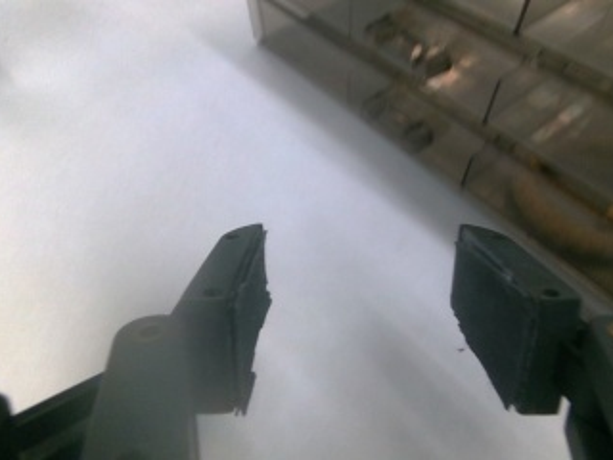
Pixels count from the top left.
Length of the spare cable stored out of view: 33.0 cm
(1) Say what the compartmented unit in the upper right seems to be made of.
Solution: It seems to be made of clear plastic.
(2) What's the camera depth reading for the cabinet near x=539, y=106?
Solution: Looks like 120 millimeters.
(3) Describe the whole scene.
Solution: Two dark gripper fingers reach in from the bottom of the view over a plain, pale surface. In the upper right is a see-through unit divided into compartments, with some small shiny items and something tan inside. The space between the fingers is empty.
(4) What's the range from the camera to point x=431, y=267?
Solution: The camera is 154 millimeters from point x=431, y=267.
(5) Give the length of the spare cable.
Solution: 33.0 cm
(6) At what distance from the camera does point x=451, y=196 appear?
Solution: Close to 171 millimeters.
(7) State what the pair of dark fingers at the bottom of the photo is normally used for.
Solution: They are used for grasping and holding objects.
